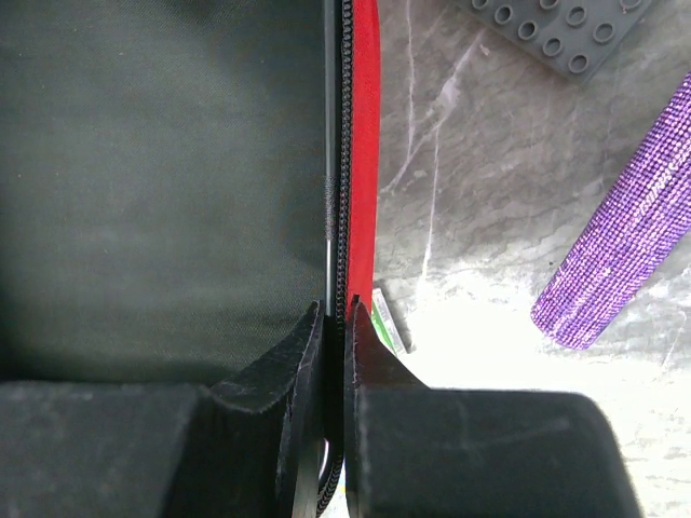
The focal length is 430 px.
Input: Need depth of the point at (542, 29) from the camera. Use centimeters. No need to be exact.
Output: 22
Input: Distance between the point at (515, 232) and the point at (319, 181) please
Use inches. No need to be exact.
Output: 5
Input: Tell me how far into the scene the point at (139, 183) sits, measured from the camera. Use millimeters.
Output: 211
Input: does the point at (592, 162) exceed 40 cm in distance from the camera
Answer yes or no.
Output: no
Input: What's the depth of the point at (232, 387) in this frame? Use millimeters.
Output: 74
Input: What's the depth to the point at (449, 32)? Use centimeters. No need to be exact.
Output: 26
